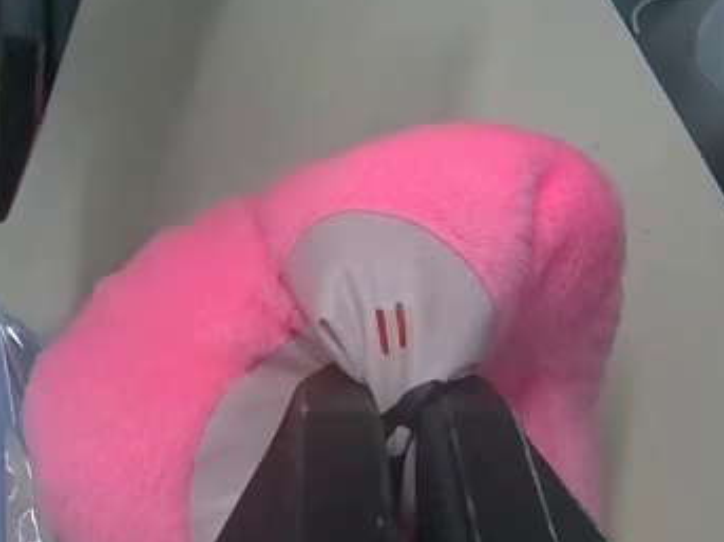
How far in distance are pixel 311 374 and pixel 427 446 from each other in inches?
0.90

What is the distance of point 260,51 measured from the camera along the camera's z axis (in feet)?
0.719

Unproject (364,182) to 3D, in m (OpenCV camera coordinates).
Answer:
(0.000, -0.011, 0.102)

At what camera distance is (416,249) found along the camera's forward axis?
0.307ft

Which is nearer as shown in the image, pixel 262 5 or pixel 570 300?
pixel 570 300

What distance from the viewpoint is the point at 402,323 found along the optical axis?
3.48 inches

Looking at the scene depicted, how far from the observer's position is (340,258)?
9.4 cm

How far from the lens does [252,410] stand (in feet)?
0.316

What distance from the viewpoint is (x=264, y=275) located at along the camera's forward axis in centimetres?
10.2

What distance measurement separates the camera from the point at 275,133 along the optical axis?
0.675 ft

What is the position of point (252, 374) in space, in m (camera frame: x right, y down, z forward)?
(-0.013, 0.013, 0.100)

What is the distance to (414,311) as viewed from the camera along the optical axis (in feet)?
0.293

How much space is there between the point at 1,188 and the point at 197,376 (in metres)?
0.062

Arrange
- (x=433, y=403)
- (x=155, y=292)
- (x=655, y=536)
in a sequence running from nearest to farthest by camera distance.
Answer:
(x=433, y=403)
(x=155, y=292)
(x=655, y=536)

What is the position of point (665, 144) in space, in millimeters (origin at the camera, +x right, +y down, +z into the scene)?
(72, -30, 204)

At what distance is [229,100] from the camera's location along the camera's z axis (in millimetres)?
211

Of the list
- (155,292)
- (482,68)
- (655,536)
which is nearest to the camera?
(155,292)

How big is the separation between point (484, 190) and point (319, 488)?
0.046 meters

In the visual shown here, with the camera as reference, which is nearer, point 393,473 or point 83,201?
point 393,473

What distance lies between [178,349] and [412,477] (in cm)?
3.9

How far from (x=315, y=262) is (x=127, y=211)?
112mm
